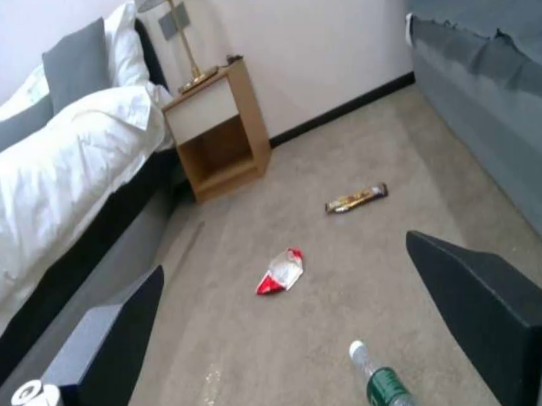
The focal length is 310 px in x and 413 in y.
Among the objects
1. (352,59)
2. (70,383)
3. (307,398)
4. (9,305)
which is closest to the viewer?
(70,383)

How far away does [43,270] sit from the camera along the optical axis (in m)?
0.875

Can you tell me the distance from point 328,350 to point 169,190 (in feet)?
4.652

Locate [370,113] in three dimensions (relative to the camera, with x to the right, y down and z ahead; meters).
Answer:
(0.500, -0.340, 1.561)

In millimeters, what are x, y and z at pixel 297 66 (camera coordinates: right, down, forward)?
(141, -559, 1677)

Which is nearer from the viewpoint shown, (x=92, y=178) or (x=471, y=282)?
(x=471, y=282)

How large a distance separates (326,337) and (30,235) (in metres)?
0.825

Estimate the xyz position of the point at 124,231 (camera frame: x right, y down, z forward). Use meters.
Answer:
(-0.608, 0.088, 1.252)

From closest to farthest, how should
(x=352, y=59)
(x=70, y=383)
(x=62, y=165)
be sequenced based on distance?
1. (x=70, y=383)
2. (x=62, y=165)
3. (x=352, y=59)

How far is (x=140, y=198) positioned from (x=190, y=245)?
0.944ft

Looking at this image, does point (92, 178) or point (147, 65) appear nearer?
point (92, 178)

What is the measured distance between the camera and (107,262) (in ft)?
3.635

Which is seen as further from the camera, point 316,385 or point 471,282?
point 316,385

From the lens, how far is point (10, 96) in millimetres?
1924

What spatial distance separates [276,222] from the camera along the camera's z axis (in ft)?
3.851

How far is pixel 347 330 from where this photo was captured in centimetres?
67.8

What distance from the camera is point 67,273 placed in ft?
3.190

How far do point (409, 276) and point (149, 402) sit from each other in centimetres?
68.0

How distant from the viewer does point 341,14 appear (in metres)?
1.557

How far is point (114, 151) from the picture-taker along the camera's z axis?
1202 millimetres

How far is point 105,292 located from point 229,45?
1.153 metres

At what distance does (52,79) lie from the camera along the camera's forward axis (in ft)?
5.064

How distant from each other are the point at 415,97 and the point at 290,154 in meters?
0.631
